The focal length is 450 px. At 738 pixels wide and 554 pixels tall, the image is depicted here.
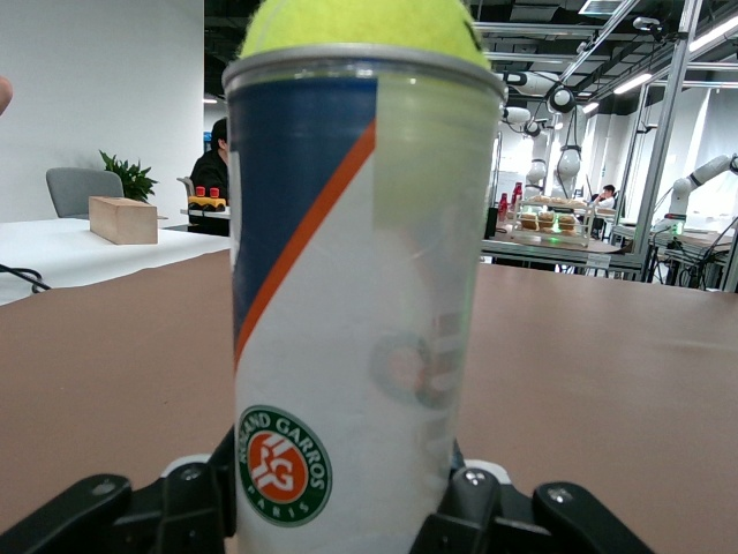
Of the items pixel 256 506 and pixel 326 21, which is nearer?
pixel 326 21

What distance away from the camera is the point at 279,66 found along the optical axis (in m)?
0.08

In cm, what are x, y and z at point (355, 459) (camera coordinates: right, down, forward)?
(-0.4, 3.9, 9.8)

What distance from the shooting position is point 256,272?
0.312 ft

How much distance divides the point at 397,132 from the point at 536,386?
1.376 ft

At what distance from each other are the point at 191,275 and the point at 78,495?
0.72m

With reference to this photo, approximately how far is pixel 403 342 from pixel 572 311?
74.5cm

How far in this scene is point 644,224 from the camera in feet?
5.52

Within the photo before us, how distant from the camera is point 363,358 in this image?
0.304 ft

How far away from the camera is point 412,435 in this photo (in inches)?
3.92

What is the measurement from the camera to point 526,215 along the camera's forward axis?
202.4 centimetres

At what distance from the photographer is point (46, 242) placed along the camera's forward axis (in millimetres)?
993

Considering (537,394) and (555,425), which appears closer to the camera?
(555,425)

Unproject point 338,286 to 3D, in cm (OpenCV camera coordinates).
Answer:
(-0.7, 0.1, 9.0)

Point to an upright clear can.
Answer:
(358, 299)

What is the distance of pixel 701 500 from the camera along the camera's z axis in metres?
0.29

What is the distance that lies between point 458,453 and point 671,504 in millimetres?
247

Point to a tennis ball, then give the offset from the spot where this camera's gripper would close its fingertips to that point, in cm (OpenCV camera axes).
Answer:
(360,24), offset (0.8, -10.9, -8.4)

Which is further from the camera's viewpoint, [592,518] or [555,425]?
[555,425]
